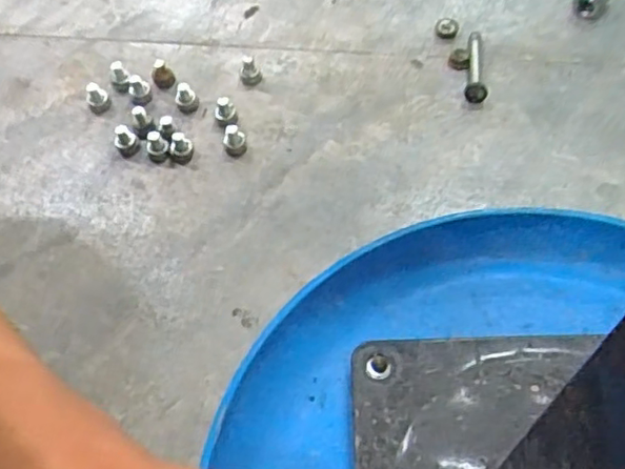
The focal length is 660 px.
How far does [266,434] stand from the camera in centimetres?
30.3

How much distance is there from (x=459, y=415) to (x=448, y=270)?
0.268ft

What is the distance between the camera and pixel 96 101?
43.3 centimetres

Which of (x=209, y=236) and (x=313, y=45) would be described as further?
(x=313, y=45)

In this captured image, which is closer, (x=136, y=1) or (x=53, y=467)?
(x=53, y=467)

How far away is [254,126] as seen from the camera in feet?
1.392

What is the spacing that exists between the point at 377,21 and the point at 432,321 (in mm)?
236

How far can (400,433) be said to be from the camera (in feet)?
0.936

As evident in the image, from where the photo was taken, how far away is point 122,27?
0.482m

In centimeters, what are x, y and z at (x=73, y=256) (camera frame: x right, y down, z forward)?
(-13.8, 1.2, 37.7)

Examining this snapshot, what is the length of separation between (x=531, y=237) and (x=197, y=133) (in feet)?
0.714

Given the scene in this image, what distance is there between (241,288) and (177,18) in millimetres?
238

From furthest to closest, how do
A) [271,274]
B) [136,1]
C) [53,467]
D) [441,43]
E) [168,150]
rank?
[136,1], [441,43], [168,150], [271,274], [53,467]

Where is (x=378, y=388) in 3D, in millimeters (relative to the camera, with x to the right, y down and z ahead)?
(30, 70, 297)

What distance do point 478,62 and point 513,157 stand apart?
77mm

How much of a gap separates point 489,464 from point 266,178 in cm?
21.0

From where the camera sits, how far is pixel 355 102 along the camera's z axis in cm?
42.6

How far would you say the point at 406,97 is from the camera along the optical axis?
425 millimetres

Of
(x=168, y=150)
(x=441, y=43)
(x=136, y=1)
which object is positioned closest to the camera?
(x=168, y=150)

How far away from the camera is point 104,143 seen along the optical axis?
1.381 ft

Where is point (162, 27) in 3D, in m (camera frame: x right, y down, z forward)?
(-0.110, -0.152, 0.481)

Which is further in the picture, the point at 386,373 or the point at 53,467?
the point at 386,373

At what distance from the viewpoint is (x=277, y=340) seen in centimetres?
31.4
